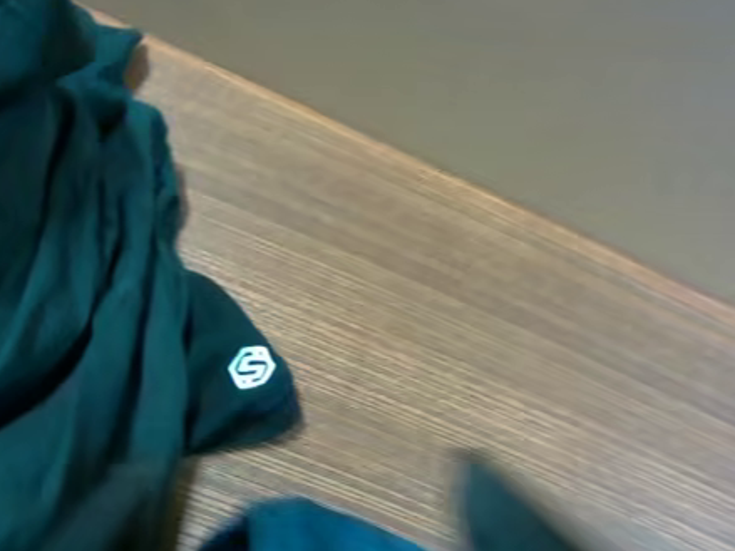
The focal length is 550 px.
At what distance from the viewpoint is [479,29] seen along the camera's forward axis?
295mm

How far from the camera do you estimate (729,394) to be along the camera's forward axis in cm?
33.5

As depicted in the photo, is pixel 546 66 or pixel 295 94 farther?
pixel 295 94

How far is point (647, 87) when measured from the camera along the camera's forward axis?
0.30 metres

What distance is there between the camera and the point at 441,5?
11.47 inches

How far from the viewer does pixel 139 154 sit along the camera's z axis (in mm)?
241

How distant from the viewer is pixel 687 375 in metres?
0.33

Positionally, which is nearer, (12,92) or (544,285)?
(12,92)

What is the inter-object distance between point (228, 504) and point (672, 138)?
0.29 meters

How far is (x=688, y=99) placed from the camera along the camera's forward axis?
29.6cm

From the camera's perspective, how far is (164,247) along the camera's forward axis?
0.23 m

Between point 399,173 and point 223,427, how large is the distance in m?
0.20

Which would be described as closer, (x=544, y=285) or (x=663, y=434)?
(x=663, y=434)

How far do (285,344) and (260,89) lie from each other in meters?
0.18

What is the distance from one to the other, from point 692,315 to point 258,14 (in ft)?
1.08

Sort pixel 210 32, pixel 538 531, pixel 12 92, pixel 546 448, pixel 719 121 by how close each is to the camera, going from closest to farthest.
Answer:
pixel 538 531 → pixel 12 92 → pixel 546 448 → pixel 719 121 → pixel 210 32

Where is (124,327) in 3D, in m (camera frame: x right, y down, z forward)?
(-0.087, 0.019, 0.187)

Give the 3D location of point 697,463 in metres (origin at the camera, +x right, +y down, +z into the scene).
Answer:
(0.170, 0.098, 0.297)

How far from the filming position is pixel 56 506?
13.1 centimetres

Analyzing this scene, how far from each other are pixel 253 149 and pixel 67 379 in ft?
0.62

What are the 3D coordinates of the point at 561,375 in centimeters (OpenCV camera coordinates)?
(10.2, 5.4, 29.9)

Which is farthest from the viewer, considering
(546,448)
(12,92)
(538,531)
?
(546,448)

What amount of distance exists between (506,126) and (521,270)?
8.6cm
